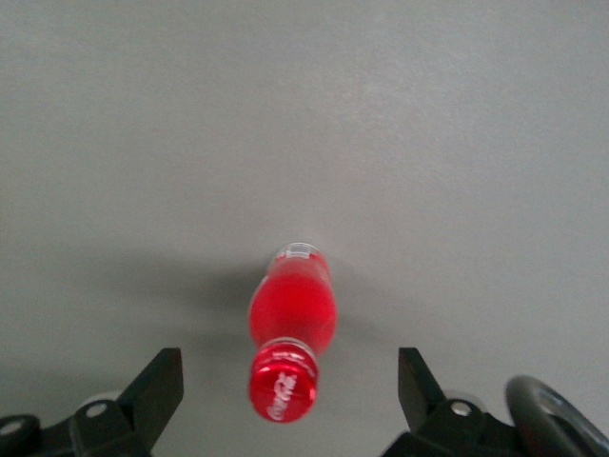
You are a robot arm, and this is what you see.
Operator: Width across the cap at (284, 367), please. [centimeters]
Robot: 2.3
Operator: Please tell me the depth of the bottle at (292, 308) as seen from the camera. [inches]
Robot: 6.9
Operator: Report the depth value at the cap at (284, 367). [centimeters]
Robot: 12.5
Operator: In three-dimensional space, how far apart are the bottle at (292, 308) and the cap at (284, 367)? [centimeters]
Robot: 5.1
